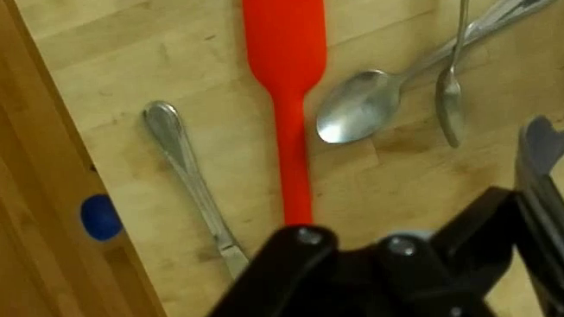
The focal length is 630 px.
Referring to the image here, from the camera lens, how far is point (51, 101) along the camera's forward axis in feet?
5.102

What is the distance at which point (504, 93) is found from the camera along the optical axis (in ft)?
1.405

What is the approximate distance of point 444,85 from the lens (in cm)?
42.9

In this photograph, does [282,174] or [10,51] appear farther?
[10,51]

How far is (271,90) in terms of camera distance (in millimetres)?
455

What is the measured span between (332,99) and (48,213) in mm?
1350

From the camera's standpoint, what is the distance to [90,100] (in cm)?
49.5

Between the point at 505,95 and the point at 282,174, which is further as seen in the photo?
the point at 282,174

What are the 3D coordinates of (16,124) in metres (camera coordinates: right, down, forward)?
(-0.600, -0.079, 1.592)

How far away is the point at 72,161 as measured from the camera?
1.588m

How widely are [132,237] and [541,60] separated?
0.337 m

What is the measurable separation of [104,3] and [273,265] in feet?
1.286

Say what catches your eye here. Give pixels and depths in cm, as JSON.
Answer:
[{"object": "knife", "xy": [184, 156], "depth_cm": 48.8}, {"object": "red spatula", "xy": [285, 30], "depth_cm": 44.2}, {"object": "countertop", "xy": [179, 25], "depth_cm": 46.4}, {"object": "spoon", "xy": [359, 105], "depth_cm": 43.4}]

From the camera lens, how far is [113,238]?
163.1 cm

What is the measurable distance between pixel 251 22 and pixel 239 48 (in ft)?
0.078

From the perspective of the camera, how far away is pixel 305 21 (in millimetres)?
438

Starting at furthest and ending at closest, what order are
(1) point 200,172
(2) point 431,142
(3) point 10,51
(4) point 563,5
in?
(3) point 10,51 > (1) point 200,172 > (2) point 431,142 > (4) point 563,5

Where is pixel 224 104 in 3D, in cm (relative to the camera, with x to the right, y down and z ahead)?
(-4.0, -4.0, 47.3)
